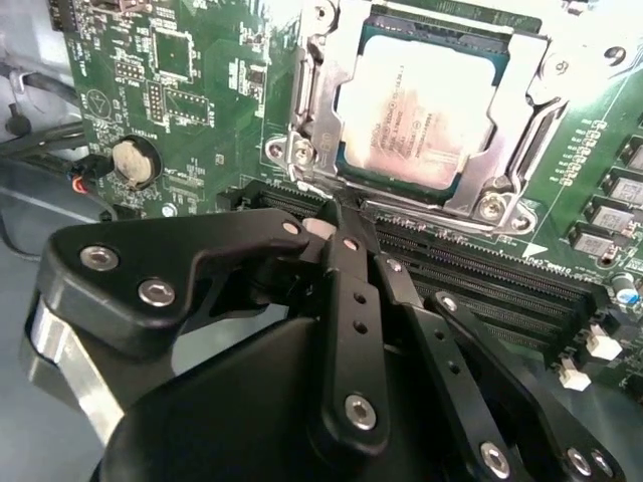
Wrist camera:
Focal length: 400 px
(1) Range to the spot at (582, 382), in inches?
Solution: around 5.8in
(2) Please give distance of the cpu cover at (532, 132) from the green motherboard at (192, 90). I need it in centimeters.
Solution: around 12.1cm
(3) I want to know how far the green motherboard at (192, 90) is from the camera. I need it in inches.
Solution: around 6.0in
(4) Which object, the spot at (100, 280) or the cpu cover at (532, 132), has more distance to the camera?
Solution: the cpu cover at (532, 132)
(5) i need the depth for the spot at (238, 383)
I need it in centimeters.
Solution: around 6.6cm
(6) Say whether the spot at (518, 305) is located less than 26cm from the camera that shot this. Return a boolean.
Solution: true
